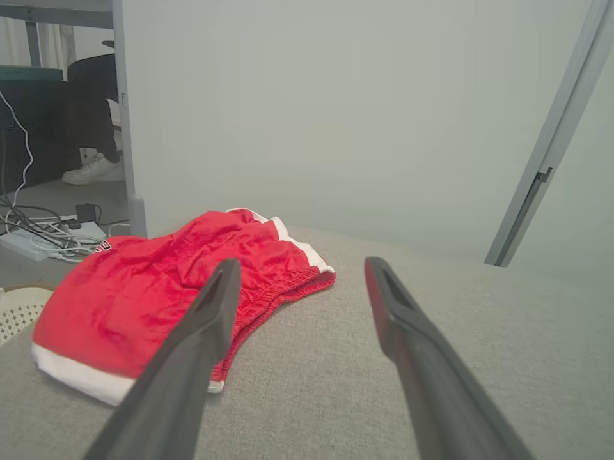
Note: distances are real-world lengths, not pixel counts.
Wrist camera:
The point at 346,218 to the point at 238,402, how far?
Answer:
about 62.4 cm
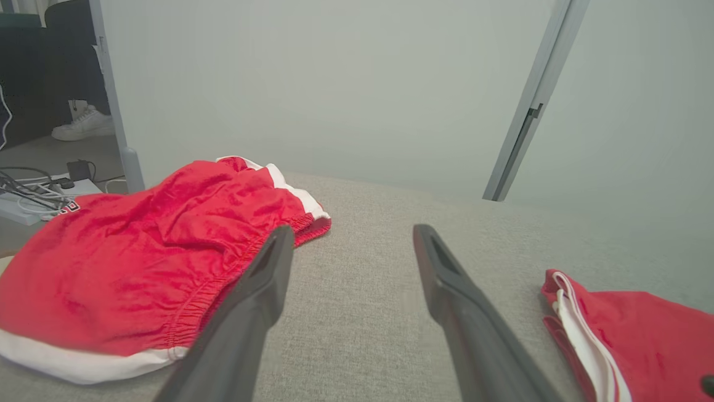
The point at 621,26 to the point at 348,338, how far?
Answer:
about 83.0 cm
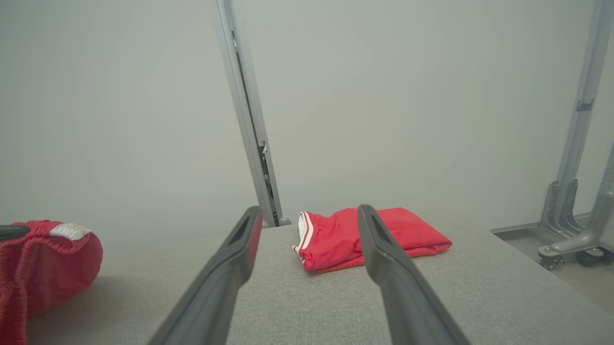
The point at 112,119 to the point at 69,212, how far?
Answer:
about 35.3 cm
